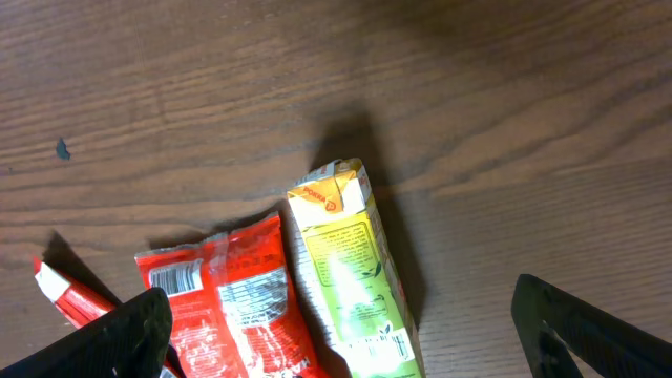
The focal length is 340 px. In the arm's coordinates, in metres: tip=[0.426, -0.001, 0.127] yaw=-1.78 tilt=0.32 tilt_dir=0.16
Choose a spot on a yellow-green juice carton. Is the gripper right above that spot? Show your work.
Yellow-green juice carton: at (355, 292)
Spot straight below the gripper: (351, 236)
Gap right in the picture ≈ 0.002 m
Gap up in the picture ≈ -0.030 m
Picture right, in the arm's axes = (cos(yaw), sin(yaw)) = (cos(-1.78), sin(-1.78)) = (-0.208, -0.978)
Picture up, in the arm's axes = (-sin(yaw), cos(yaw)) = (0.978, -0.208)
Move = gap right * picture right + gap up * picture up = 0.002 * (-0.208, -0.978) + (-0.030) * (0.978, -0.208) = (-0.030, 0.004) m
New position = tip + move = (0.426, -0.001) + (-0.030, 0.004) = (0.396, 0.003) m
Length of the move = sqrt((-0.030)^2 + 0.004^2) = 0.030 m
Lined up (within 0.02 m)? 0.030 >= 0.02, so no
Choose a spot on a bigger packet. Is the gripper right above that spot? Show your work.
Bigger packet: at (238, 336)
Spot straight below the gripper: (351, 236)
Gap right in the picture ≈ -0.073 m
Gap up in the picture ≈ -0.076 m
Picture right, in the arm's axes = (cos(yaw), sin(yaw)) = (cos(-1.78), sin(-1.78)) = (-0.208, -0.978)
Picture up, in the arm's axes = (-sin(yaw), cos(yaw)) = (0.978, -0.208)
Move = gap right * picture right + gap up * picture up = -0.073 * (-0.208, -0.978) + (-0.076) * (0.978, -0.208) = (-0.059, 0.087) m
New position = tip + move = (0.426, -0.001) + (-0.059, 0.087) = (0.367, 0.086) m
Length of the move = sqrt((-0.059)^2 + 0.087^2) = 0.105 m
Lined up (within 0.02 m)? 0.105 >= 0.02, so no
